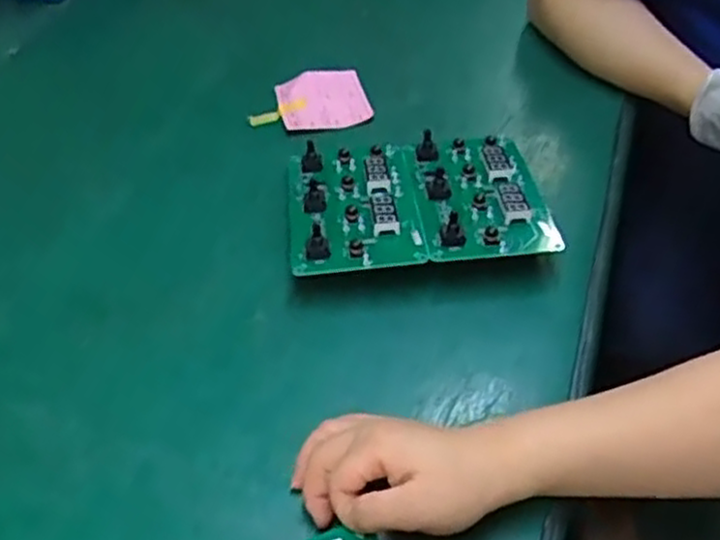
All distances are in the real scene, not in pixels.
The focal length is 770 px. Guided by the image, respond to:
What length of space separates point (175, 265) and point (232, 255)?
0.046 m

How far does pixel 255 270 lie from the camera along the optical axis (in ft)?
1.950

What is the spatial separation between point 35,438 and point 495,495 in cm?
30.2

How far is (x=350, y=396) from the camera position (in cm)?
53.2

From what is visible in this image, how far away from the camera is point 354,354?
54.9 cm

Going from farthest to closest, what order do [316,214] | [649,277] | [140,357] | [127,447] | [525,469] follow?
[649,277]
[316,214]
[140,357]
[127,447]
[525,469]

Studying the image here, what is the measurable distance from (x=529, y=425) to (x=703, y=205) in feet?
1.350

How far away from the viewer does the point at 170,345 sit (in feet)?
1.838

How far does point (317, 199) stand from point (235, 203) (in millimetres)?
77

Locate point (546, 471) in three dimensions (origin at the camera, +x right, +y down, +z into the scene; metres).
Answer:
(0.105, 0.114, 0.434)

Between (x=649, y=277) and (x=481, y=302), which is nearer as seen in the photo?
(x=481, y=302)

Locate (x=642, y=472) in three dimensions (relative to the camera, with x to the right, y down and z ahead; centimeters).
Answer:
(16.2, 11.6, 43.9)

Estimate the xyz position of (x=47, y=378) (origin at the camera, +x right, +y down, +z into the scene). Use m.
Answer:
(-0.218, 0.076, 0.537)

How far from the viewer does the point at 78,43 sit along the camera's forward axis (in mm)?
836

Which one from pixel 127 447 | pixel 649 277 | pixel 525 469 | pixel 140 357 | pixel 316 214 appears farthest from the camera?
pixel 649 277

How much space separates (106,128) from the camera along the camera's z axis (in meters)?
0.740

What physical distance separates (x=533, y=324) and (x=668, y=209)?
264 millimetres

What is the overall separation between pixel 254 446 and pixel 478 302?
0.193 m

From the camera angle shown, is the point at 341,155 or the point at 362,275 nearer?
the point at 362,275

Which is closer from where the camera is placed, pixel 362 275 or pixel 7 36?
pixel 362 275

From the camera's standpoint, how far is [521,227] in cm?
58.8

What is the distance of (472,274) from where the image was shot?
1.864 ft

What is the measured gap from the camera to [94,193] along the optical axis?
0.667 meters
